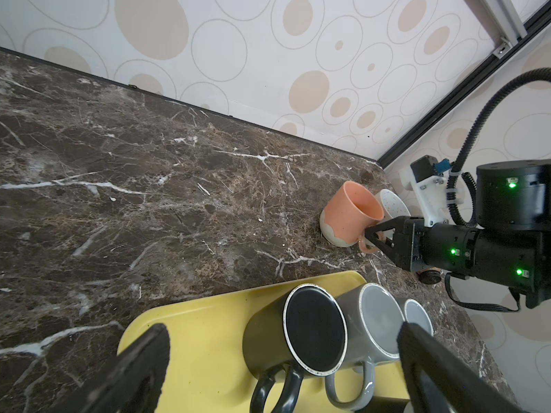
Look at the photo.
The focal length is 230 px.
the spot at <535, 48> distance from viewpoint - 21.2 in
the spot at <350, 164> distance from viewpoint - 27.1 in
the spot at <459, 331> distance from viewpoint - 20.0 in
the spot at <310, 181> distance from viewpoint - 21.2 in
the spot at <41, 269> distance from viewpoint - 9.2 in
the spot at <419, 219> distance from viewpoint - 12.0 in
